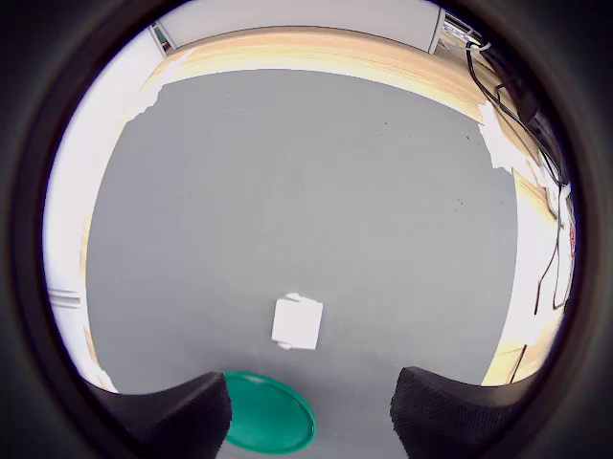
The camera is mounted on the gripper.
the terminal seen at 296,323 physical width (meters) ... 0.025
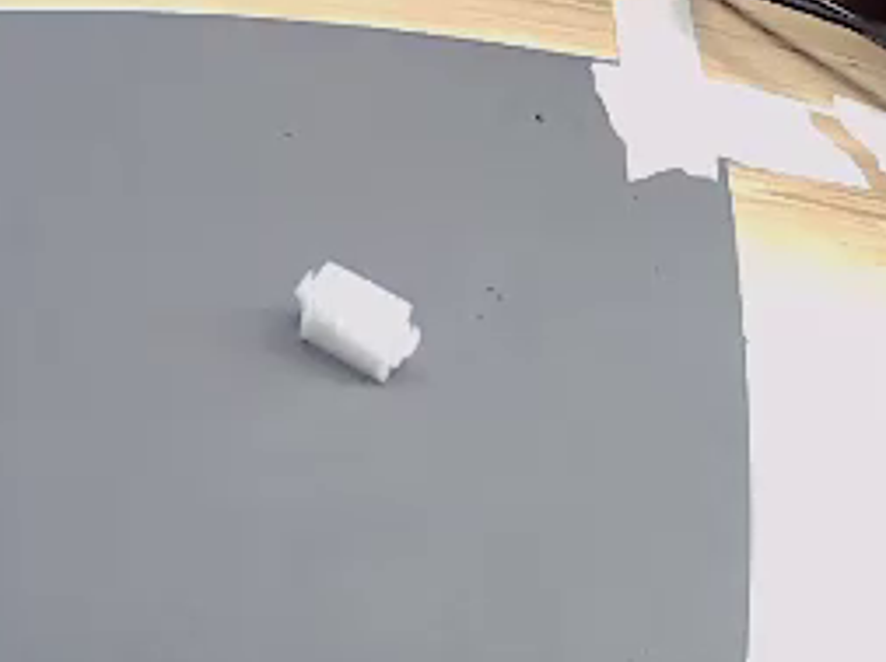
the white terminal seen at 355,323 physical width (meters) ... 0.021
